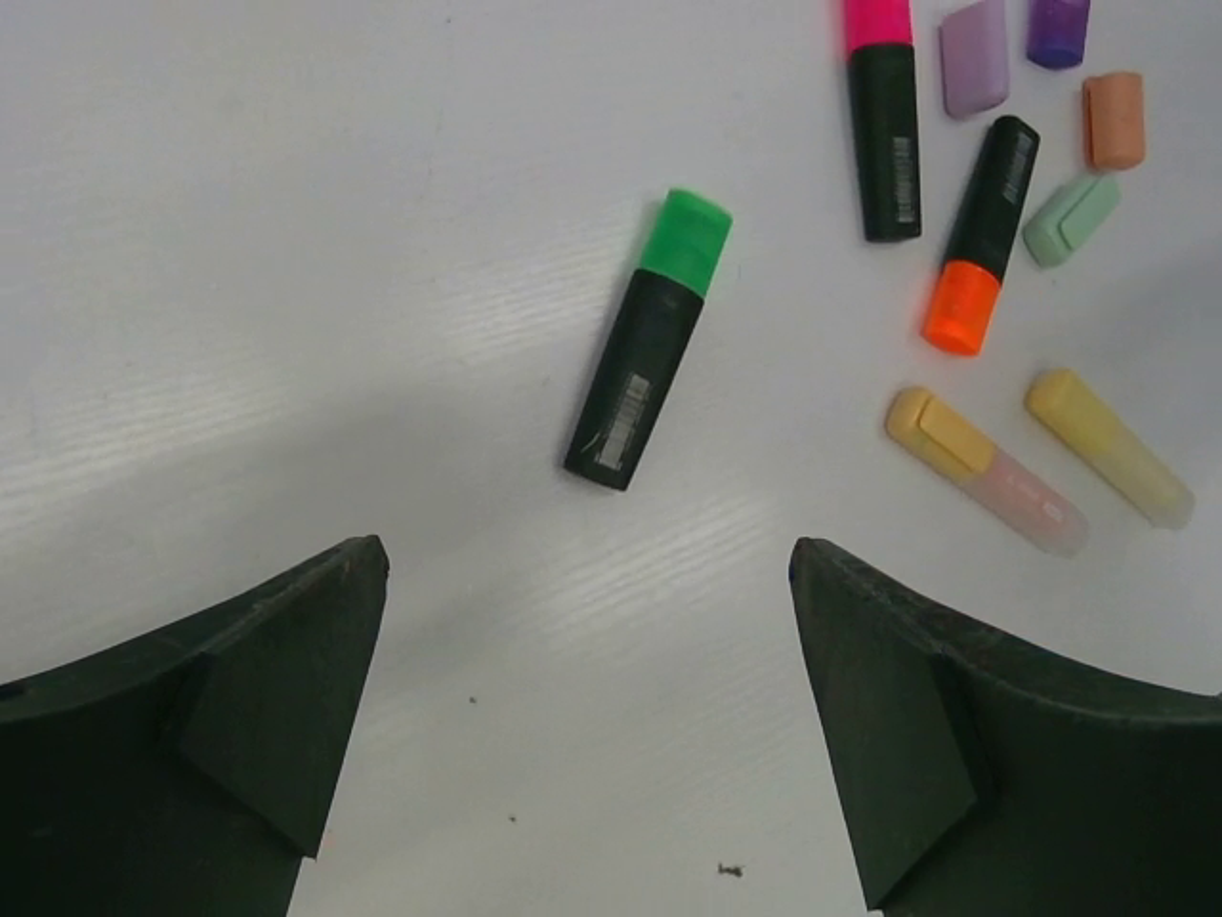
**I'm curious how wide the translucent highlighter at <923, 421> is. Give it in cm.**
2cm

**Do you think the translucent highlighter at <923, 421> or the green cap at <690, 234> is closer to the camera?**
the green cap

**Next, the distance between the lilac cap at <974, 42> and the translucent highlighter at <923, 421>. Give it in cm.**
16cm

**Before the grasp: does the green cap at <690, 234> fit within a 4cm grip aperture? Return a boolean.**
true

**What's the camera's distance to the lilac cap at <974, 42> (cm)?**
30cm

